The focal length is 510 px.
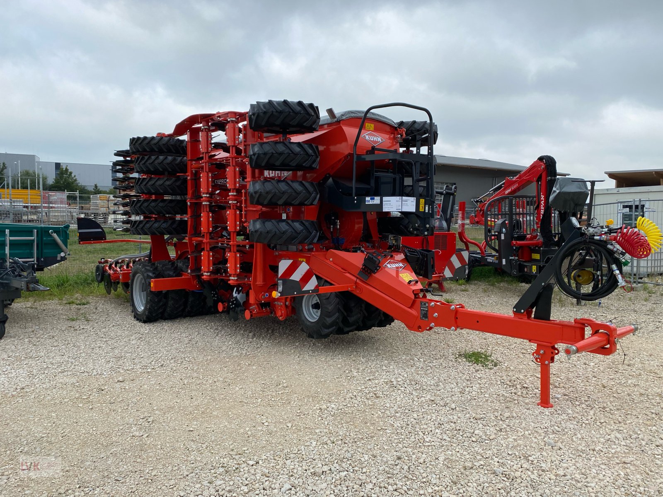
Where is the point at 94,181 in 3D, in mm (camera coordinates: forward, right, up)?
(70875, -32663, 9214)

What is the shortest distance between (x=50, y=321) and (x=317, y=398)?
16.6 feet

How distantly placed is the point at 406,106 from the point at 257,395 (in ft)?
11.3

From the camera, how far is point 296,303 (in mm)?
6234

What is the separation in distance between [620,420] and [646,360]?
196 centimetres

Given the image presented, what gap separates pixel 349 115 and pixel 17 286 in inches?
189

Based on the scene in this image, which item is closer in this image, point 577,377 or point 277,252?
point 577,377

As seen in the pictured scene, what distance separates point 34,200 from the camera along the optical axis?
26281 millimetres

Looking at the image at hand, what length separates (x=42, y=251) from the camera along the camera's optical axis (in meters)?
7.69

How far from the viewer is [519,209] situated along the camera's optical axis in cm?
1124

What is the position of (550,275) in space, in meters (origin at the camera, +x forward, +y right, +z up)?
(4.25, 1.81, -0.22)

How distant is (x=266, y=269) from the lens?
6.30 metres

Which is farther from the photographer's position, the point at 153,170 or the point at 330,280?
the point at 153,170

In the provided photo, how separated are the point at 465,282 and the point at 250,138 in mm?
7170

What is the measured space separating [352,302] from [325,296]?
326 millimetres

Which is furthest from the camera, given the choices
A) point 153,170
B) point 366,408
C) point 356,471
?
point 153,170

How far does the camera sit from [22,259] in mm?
7465

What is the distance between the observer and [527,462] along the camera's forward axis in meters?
3.53

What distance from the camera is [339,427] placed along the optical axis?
13.3 ft

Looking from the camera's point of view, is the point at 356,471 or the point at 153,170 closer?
the point at 356,471

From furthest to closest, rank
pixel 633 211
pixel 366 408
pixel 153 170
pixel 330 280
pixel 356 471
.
pixel 633 211, pixel 153 170, pixel 330 280, pixel 366 408, pixel 356 471

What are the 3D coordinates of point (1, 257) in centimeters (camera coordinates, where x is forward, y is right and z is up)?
(723, -464, -13)

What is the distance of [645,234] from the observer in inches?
159
